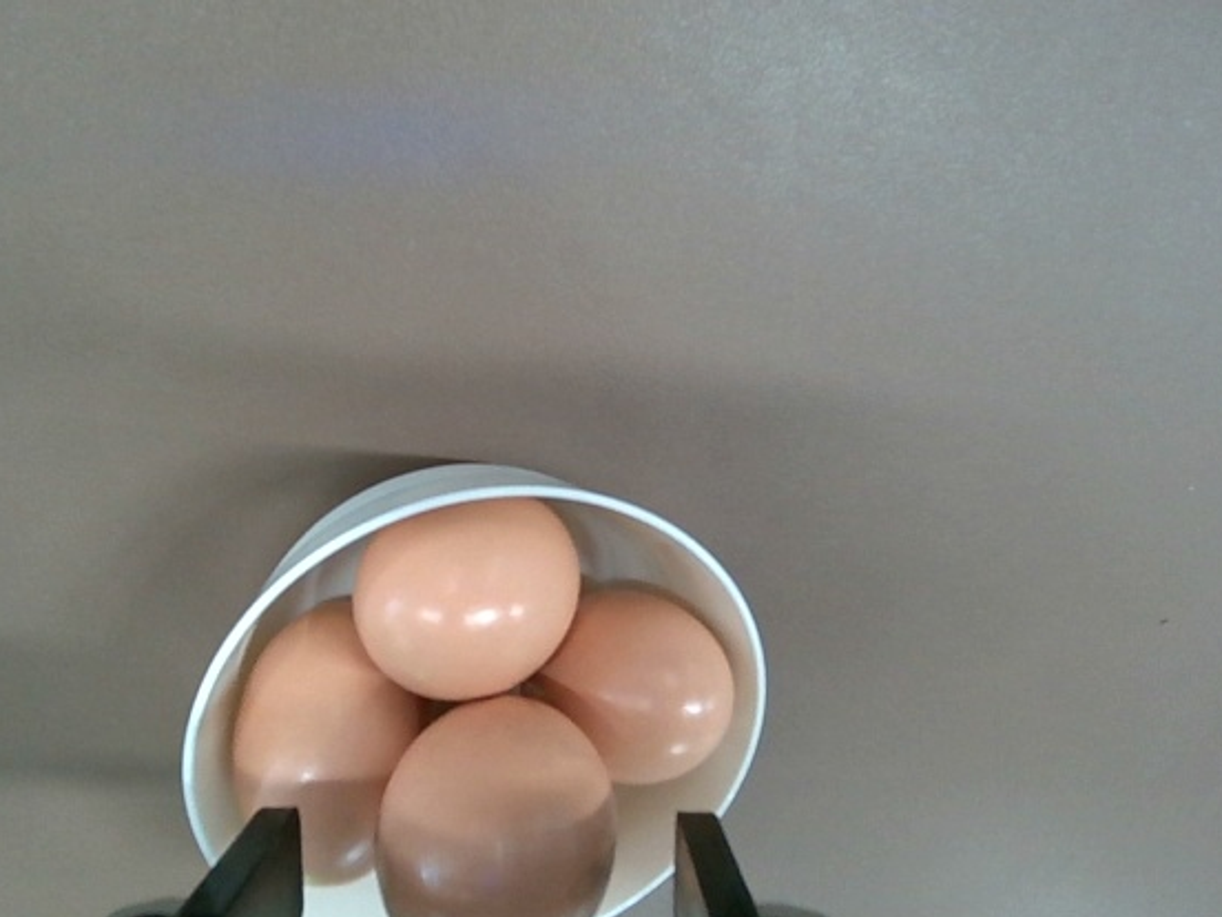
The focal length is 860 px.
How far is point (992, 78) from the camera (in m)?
0.191
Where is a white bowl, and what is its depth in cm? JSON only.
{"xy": [625, 541], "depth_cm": 18.7}
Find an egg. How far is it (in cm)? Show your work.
Pixel: (496, 829)
Endpoints: (379, 838), (614, 838)
Size in the image = 614 - 379 = 235 px
Real size ≈ 4.1 cm
Distance from the camera = focal length × real size / size in the image = 860 × 4.1 / 235 = 15.0 cm
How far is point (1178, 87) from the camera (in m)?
0.204
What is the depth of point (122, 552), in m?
0.183
